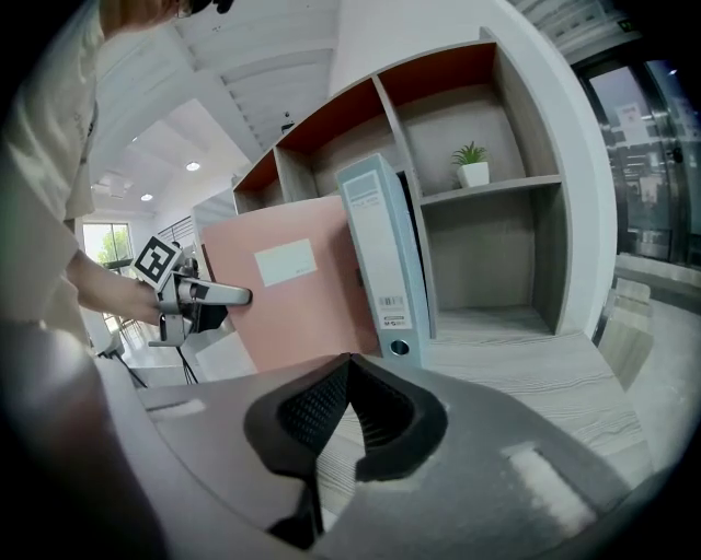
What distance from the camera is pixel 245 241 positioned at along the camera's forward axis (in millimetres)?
218

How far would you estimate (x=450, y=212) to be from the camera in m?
0.332

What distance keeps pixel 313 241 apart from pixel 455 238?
317mm

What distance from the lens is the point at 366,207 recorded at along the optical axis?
0.568 feet

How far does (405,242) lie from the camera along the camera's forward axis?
18.3 centimetres

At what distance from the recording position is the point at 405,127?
310mm

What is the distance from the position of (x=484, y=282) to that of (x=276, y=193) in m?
0.752

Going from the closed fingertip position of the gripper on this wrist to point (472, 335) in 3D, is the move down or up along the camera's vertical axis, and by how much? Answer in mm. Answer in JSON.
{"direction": "down", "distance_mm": 66}

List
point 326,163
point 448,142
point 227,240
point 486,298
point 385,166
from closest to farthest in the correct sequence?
point 385,166 → point 227,240 → point 448,142 → point 486,298 → point 326,163

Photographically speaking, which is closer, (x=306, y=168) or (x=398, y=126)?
(x=398, y=126)

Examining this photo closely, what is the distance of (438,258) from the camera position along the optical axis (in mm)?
378

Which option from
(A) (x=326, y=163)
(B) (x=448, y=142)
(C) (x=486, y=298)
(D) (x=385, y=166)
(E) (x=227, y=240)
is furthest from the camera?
(A) (x=326, y=163)

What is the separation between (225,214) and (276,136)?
2468 mm

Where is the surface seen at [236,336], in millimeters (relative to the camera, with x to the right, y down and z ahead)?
(-436, 230, 532)

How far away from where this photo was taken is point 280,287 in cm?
24.1

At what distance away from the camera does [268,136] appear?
1.964 meters

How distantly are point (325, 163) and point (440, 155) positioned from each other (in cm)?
32.6

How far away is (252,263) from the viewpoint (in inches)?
8.81

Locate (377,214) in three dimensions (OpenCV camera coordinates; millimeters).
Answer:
(28, -65, 170)

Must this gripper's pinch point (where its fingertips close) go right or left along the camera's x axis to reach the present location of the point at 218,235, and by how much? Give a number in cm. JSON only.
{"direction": "left", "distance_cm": 18.4}

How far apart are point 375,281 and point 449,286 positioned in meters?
0.291

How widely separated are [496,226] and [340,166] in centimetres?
43.5

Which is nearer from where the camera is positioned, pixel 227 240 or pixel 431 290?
pixel 227 240

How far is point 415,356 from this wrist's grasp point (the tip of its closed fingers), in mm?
141

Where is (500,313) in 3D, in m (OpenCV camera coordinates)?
(0.346, 0.087, 0.302)

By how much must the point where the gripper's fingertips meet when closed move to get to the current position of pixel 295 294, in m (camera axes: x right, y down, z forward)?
(-0.082, -0.023, 0.148)
